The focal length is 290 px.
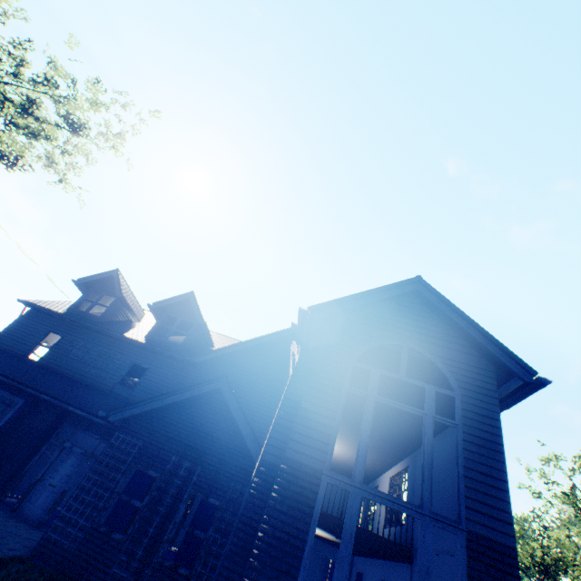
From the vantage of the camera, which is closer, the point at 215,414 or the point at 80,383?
the point at 215,414

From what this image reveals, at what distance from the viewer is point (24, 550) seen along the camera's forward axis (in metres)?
7.40

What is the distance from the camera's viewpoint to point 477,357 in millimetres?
7180

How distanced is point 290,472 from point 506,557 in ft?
12.2

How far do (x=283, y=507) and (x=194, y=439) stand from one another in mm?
5026

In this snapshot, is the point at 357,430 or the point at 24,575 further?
the point at 357,430

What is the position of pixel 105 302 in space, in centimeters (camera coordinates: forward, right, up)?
(1791, -1139, -76)

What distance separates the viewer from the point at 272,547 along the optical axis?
4.79m

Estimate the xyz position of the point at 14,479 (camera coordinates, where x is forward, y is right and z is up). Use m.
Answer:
(10.47, -9.93, -6.82)

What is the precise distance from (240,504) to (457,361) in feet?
22.9

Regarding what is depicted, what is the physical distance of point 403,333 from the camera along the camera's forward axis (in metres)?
7.59

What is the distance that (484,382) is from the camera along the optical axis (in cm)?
675

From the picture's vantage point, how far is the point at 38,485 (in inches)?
412

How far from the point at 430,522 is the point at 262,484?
3.30m

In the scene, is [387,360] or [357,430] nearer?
[387,360]

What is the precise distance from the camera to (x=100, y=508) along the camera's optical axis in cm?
798

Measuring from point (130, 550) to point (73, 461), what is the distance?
540 cm

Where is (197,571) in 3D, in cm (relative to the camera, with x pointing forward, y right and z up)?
(718, -230, -695)

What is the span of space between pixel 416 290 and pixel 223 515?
810 cm

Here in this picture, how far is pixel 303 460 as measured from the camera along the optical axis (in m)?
5.63

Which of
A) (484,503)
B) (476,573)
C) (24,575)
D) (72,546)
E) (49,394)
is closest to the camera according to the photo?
(476,573)

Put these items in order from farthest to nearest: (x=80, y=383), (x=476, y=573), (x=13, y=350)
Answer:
(x=13, y=350)
(x=80, y=383)
(x=476, y=573)

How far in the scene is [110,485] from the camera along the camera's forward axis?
834cm
